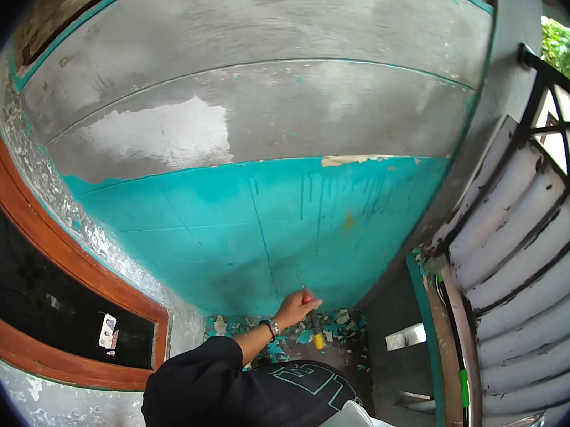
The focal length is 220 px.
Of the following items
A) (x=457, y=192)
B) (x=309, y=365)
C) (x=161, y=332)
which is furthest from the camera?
(x=161, y=332)

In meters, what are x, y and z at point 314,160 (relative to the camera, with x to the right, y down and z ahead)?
(0.061, -0.109, 0.440)

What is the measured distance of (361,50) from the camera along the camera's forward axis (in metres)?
0.261

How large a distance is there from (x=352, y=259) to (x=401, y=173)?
41.6 centimetres

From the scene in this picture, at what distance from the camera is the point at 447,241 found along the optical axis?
0.585 metres

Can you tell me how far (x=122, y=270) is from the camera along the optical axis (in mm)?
666

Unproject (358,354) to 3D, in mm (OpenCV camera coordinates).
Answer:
(494, 959, 1205)

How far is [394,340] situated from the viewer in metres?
0.970

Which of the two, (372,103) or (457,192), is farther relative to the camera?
(457,192)

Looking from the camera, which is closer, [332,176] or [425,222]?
[332,176]

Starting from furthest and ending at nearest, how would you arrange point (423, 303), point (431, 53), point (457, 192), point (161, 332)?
point (161, 332), point (423, 303), point (457, 192), point (431, 53)

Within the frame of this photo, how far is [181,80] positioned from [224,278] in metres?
0.791

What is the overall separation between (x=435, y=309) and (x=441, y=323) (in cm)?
5.8

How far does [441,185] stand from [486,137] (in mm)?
201

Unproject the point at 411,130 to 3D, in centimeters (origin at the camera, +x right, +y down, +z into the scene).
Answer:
(26.3, -17.4, 37.8)

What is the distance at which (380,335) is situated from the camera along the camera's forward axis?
104.2 cm

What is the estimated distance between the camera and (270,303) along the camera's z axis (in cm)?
118.3

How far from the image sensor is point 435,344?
0.502m

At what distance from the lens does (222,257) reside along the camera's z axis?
751mm

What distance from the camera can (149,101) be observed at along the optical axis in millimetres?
297

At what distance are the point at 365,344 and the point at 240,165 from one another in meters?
1.439

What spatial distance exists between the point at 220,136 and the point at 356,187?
0.327 m

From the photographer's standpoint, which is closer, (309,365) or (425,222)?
(309,365)
